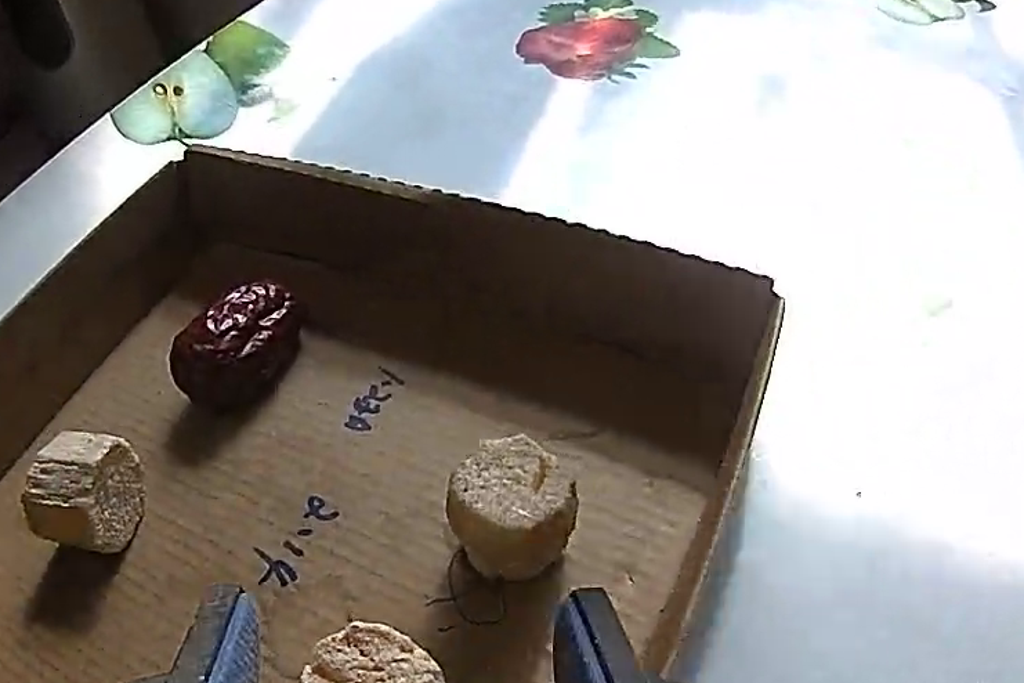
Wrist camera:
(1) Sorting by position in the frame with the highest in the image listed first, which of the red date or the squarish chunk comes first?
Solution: the red date
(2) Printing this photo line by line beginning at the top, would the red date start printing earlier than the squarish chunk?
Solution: yes
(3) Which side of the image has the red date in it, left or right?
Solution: left
